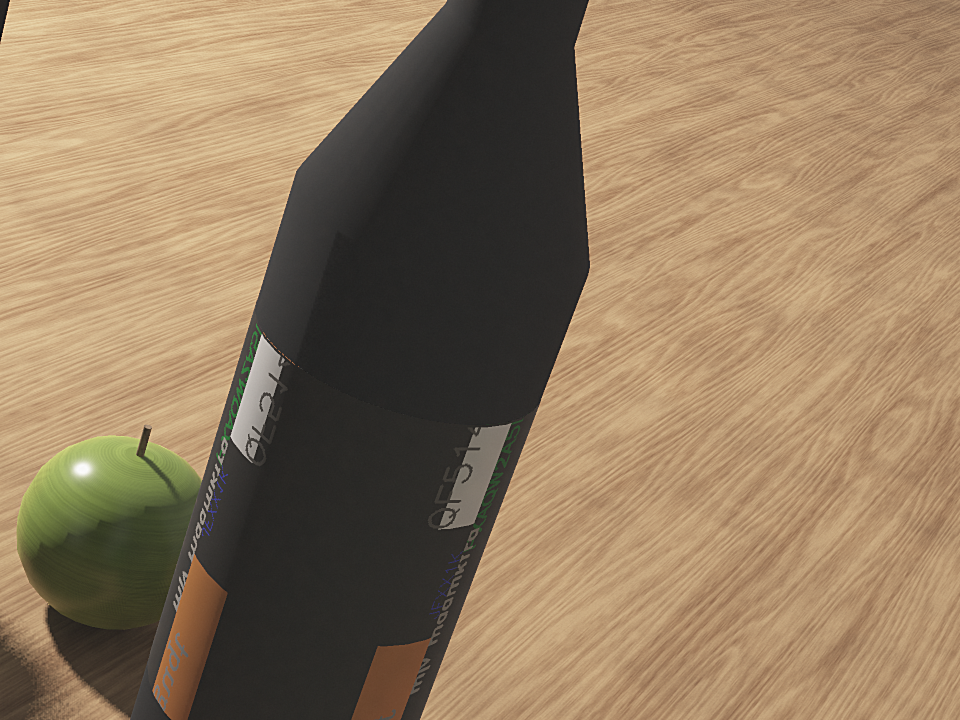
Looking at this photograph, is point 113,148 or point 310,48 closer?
point 113,148

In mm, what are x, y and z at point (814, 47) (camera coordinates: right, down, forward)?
(306, -286, 1739)

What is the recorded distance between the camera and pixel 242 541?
47.1 cm

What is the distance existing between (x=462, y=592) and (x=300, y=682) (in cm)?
4.8

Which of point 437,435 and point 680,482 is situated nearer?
point 437,435

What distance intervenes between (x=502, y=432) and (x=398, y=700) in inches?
3.22

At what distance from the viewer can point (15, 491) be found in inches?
25.45

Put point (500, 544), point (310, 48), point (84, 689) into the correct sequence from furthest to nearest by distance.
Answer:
point (310, 48) → point (500, 544) → point (84, 689)

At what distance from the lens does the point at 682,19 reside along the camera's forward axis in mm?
1663

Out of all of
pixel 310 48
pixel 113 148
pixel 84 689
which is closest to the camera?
pixel 84 689

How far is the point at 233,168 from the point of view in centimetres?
98.6

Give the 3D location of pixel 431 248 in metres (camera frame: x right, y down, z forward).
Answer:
(-0.011, -0.025, 0.432)

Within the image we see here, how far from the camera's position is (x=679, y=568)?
0.75 m

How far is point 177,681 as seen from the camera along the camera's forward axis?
0.49 metres

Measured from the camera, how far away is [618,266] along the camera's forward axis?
1.04 meters

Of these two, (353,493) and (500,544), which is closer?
(353,493)

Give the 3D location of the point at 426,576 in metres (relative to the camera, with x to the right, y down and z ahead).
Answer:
(-0.013, 0.054, 0.473)

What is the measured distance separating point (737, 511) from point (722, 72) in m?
0.78

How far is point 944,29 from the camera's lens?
2.04 meters

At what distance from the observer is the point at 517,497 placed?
0.76 m

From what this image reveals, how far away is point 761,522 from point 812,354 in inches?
8.83

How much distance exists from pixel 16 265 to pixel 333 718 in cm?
37.9

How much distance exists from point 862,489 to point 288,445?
1.568ft
